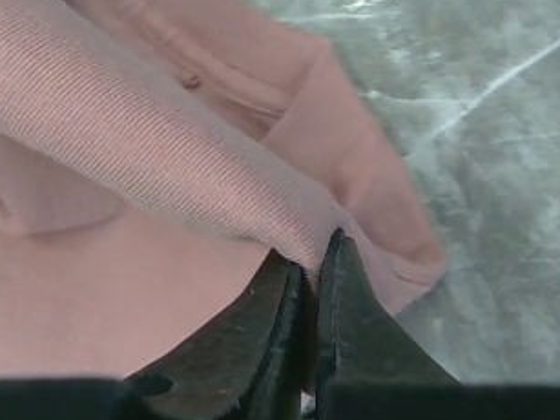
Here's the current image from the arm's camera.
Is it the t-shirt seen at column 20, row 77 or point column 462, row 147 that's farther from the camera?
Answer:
point column 462, row 147
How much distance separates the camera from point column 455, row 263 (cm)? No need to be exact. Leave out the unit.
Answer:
23
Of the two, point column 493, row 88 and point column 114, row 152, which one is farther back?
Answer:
point column 493, row 88
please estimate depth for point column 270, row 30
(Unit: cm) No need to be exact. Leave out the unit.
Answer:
22
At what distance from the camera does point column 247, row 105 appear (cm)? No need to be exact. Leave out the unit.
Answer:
22
